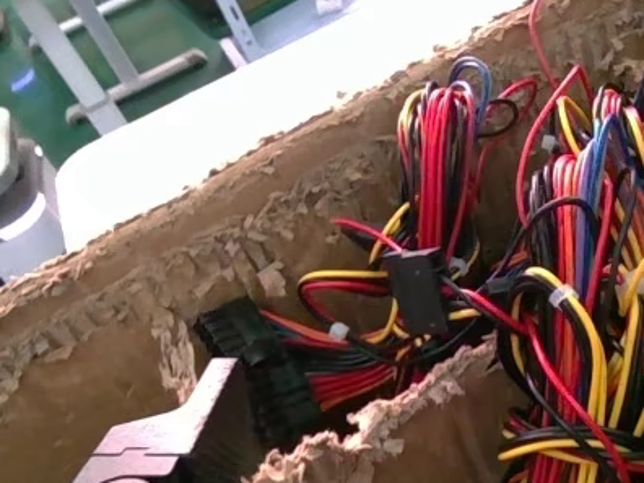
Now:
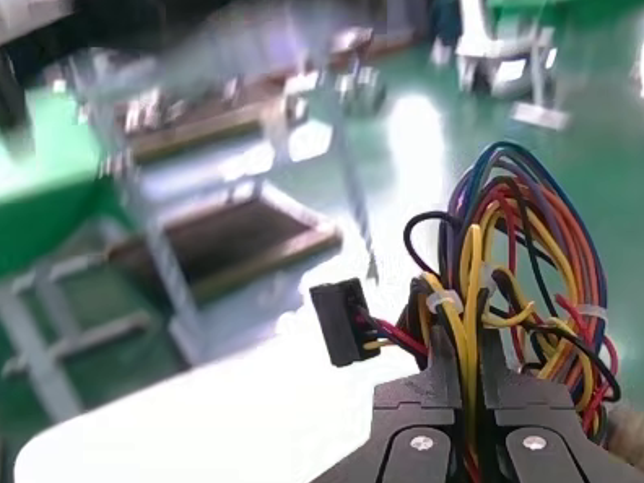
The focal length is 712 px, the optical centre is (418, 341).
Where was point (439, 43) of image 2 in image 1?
out of view
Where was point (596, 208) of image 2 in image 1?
out of view
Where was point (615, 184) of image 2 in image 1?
out of view
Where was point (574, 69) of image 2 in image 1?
out of view
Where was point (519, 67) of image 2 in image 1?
out of view
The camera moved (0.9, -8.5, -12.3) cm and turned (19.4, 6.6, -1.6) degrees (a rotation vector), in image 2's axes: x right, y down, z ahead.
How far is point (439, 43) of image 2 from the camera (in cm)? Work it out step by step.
Same point in image 1: out of view, so can't triangulate
Depth ≈ 569.8 cm
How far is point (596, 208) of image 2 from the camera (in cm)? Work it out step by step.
Same point in image 1: out of view, so can't triangulate
Depth ≈ 273.9 cm
